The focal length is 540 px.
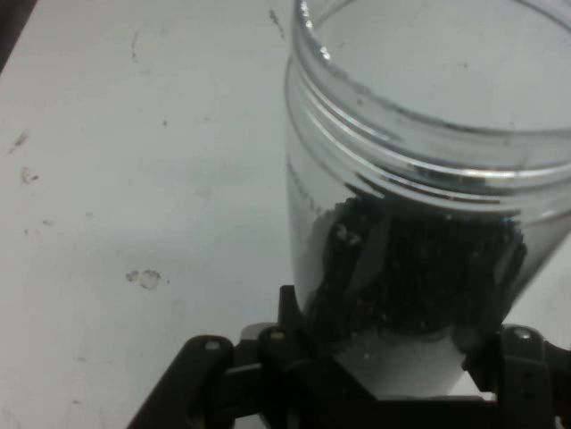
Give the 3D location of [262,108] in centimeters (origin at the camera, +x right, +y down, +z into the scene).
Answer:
(-1.7, -7.9, 40.2)

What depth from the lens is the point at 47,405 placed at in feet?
0.96

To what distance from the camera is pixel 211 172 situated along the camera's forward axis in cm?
37.8

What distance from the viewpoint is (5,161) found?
40.0 centimetres

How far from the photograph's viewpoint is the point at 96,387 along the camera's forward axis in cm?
29.7

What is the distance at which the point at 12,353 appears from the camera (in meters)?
0.31

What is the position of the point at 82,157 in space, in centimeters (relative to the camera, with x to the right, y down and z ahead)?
(-14.7, -4.1, 39.2)

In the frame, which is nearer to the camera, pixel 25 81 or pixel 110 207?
pixel 110 207

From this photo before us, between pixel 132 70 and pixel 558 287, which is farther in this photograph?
pixel 132 70

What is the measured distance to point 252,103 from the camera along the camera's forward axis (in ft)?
1.33

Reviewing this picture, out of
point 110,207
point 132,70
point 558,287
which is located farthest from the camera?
point 132,70

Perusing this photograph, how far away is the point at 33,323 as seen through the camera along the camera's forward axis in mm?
324

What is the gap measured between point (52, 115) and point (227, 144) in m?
0.14

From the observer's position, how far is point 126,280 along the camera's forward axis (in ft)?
1.10

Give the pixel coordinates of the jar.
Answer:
(419, 179)

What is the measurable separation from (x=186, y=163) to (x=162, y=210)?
41mm

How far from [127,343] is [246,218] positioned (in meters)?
0.11

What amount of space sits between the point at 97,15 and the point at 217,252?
27.1 cm
